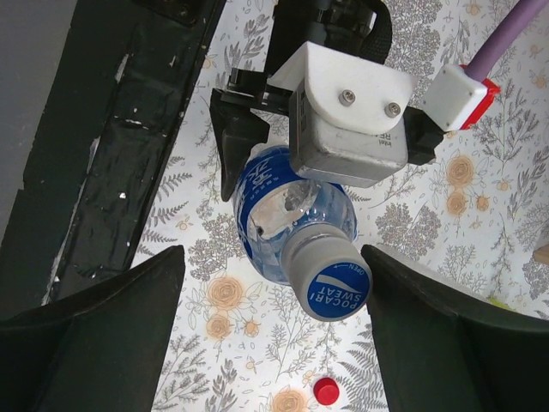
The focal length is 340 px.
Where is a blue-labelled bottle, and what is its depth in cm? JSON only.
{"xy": [296, 222], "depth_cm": 15.2}
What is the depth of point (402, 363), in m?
0.10
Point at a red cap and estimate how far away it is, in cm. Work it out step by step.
Location: (327, 390)
Endpoints: (315, 397), (337, 386)
Size in the image = √((337 - 315)² + (397 - 386)²) = 25 px
Actual size ≈ 3.1 cm
Distance = focal length · actual size / size in the image = 340 · 3.1 / 25 = 42.2 cm
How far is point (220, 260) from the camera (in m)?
0.38
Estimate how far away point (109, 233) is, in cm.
35.9
